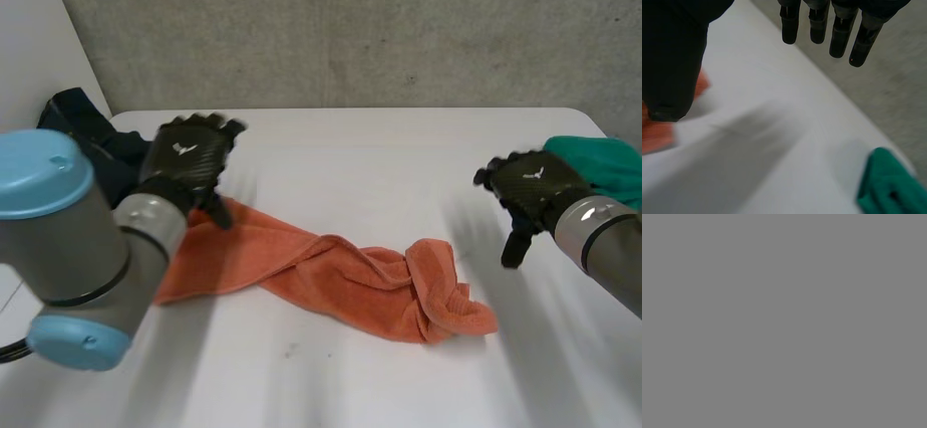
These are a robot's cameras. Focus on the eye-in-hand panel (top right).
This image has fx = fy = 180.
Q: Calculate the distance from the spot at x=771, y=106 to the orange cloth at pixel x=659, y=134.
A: 7.5 inches
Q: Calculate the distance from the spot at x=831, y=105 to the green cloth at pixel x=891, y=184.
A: 11.2 inches
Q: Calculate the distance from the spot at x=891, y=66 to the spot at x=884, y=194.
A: 17.3 inches
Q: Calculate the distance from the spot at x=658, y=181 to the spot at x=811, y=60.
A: 24.0 inches
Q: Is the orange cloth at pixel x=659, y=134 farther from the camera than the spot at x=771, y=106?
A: no
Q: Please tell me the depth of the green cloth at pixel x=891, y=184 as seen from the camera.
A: 9.7 inches
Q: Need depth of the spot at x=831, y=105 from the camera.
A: 20.0 inches
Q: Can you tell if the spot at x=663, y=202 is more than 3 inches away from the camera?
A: yes
